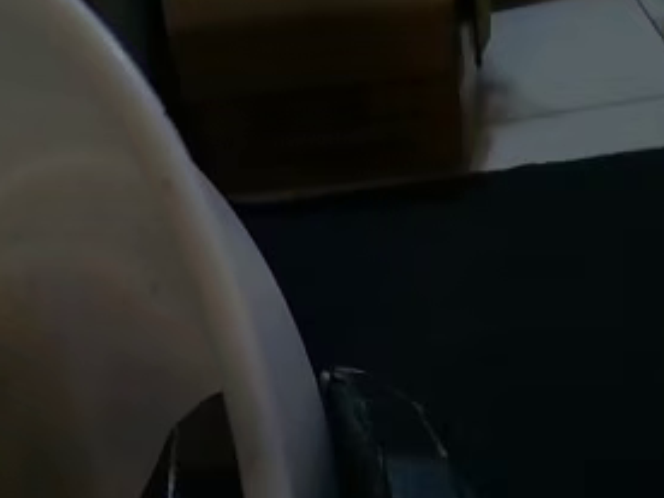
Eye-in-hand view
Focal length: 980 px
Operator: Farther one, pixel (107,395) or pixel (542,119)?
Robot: pixel (542,119)
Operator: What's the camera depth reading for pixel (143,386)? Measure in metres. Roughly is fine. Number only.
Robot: 0.13
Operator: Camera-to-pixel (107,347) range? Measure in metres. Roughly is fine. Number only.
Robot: 0.13
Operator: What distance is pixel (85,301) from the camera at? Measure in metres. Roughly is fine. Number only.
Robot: 0.13
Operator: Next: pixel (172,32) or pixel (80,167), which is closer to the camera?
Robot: pixel (80,167)
